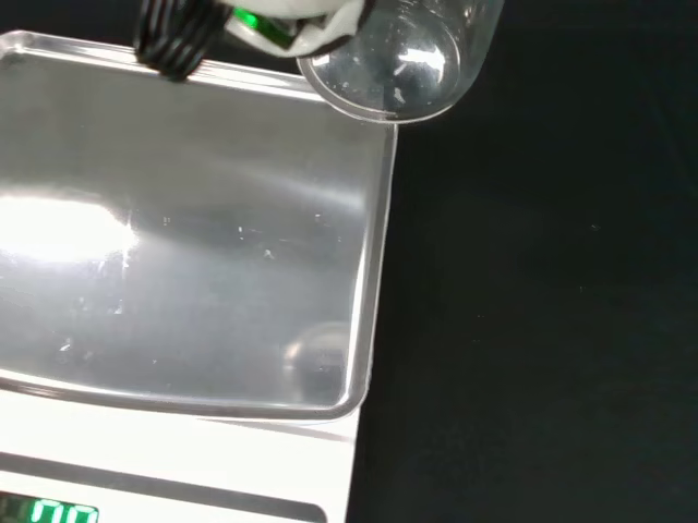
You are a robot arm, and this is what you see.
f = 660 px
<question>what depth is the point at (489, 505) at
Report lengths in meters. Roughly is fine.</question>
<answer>0.28 meters</answer>
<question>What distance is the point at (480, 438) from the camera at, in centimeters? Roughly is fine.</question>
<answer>30 centimeters</answer>
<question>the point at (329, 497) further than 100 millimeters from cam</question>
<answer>yes</answer>
